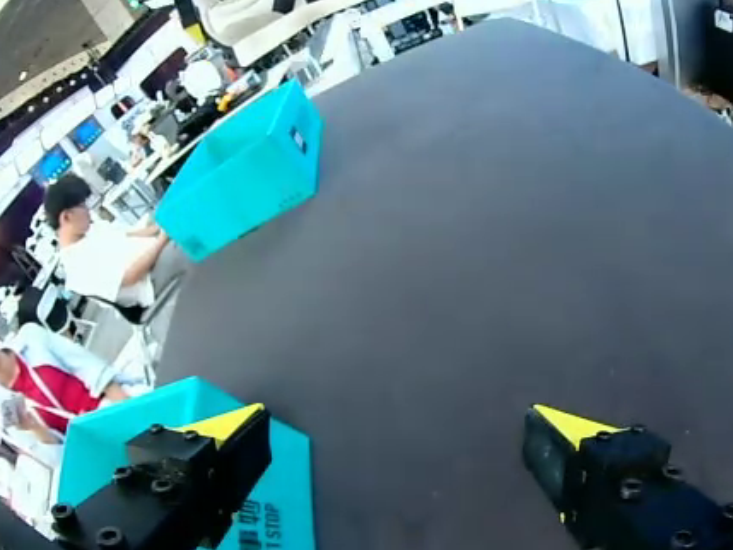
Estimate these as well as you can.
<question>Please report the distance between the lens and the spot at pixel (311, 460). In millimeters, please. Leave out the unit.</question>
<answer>309</answer>
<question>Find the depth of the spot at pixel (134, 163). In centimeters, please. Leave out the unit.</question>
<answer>302.2</answer>
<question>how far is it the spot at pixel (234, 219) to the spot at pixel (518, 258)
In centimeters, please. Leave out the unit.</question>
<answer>49.7</answer>
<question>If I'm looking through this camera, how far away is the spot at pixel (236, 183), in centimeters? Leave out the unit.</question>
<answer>57.6</answer>
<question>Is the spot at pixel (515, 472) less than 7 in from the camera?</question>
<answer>no</answer>
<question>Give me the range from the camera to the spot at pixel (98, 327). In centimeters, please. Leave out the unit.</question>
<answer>319.8</answer>
